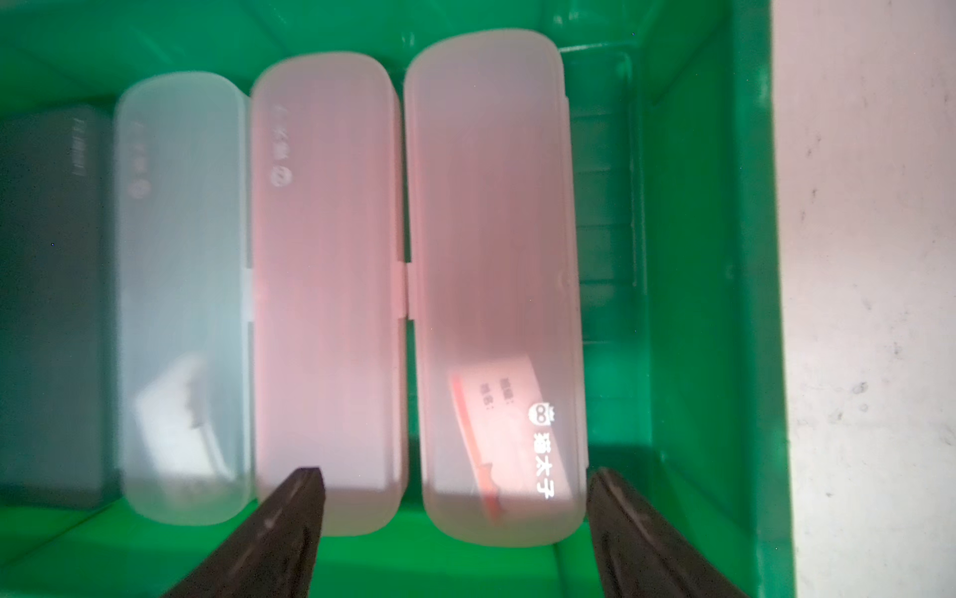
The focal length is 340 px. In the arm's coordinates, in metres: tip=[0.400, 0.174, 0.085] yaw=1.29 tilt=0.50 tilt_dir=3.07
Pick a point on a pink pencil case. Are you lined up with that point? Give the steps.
Pink pencil case: pixel (491, 259)
Where the gripper would land: (480, 429)
Error right in the image ~ 0.004 m
Error up in the image ~ 0.069 m
Image right, in the arm's axes = (cos(yaw), sin(yaw)) = (cos(1.29), sin(1.29)) = (0.277, 0.961)
Image up, in the arm's axes = (-sin(yaw), cos(yaw)) = (-0.961, 0.277)
Move = error right * image right + error up * image up = 0.004 * (0.277, 0.961) + 0.069 * (-0.961, 0.277) = (-0.065, 0.023) m
Target = tip + move = (0.400, 0.174) + (-0.065, 0.023) = (0.335, 0.197) m
Distance to move = sqrt((-0.065)**2 + 0.023**2) = 0.069 m
Lined up (within 0.02 m)? 0.069 >= 0.02, so no
